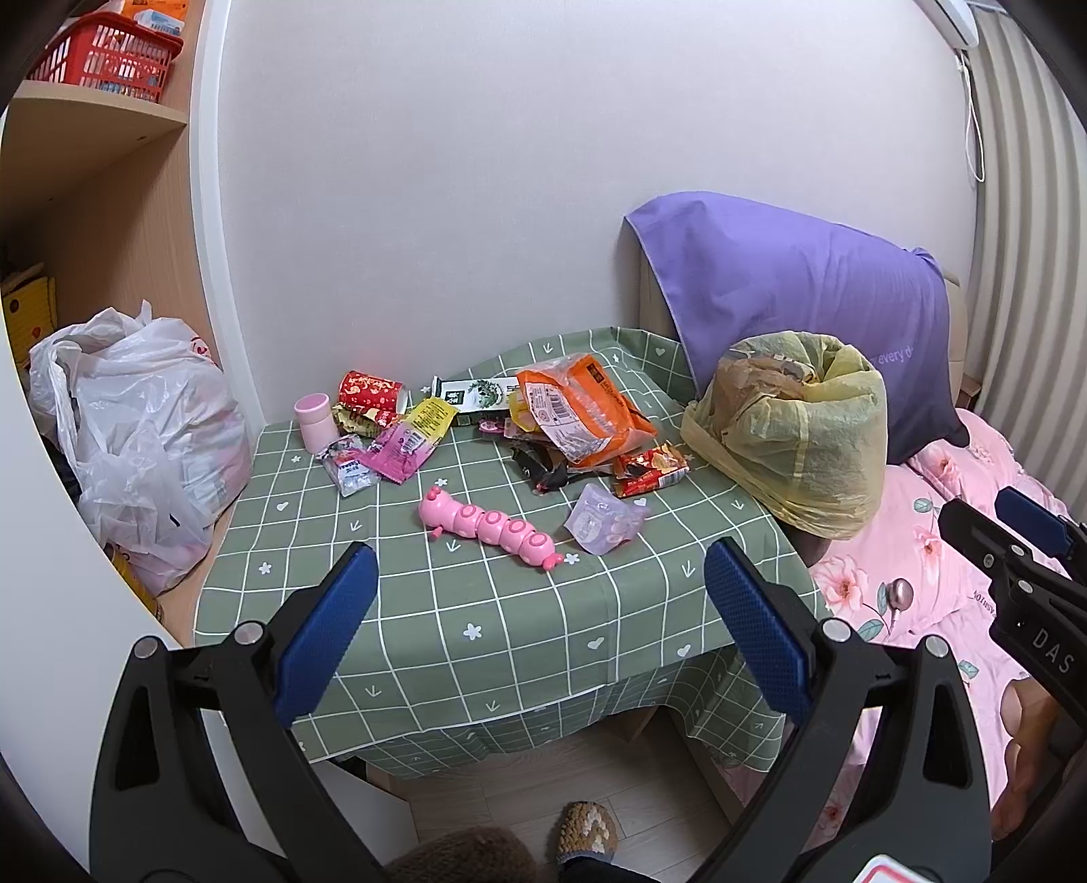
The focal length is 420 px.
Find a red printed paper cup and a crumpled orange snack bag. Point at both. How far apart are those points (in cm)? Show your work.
Red printed paper cup: at (370, 392), depth ≈ 52.1 cm
Crumpled orange snack bag: at (578, 414), depth ≈ 49.2 cm
Offset across the image ≈ 27.0 cm
Depth offset = 52.1 - 49.2 = 2.9 cm
Total distance = √(offset across the image² + depth offset²) = √(27.0² + 2.9²) = 27.2 cm
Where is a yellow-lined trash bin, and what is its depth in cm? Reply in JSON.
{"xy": [795, 435], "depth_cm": 33.8}
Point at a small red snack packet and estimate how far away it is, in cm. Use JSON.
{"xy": [648, 468], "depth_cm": 42.7}
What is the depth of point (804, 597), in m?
0.355
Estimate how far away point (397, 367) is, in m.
0.585
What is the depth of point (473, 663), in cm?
29.9
